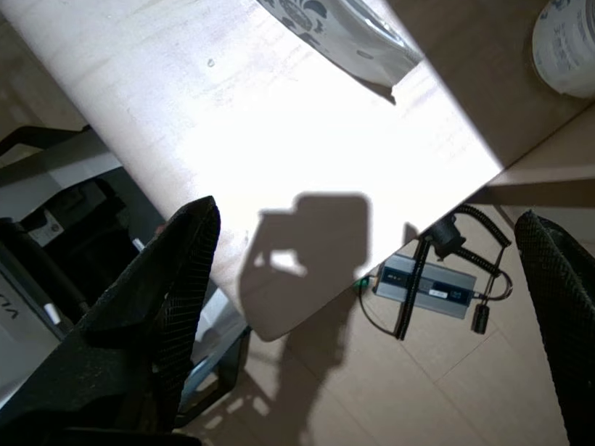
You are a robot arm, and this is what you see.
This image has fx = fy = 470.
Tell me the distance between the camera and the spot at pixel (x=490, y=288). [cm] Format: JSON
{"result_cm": 114.0}
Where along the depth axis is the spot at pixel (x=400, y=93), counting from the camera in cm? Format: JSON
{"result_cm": 31.3}
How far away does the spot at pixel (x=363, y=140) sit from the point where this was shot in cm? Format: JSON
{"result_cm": 31.5}
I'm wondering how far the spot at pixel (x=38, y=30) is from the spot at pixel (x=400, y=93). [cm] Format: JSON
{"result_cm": 24.2}
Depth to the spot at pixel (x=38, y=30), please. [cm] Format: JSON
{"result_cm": 31.8}
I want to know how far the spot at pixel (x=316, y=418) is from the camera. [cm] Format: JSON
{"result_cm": 116.8}
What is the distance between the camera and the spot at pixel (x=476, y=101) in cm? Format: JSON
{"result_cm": 31.3}
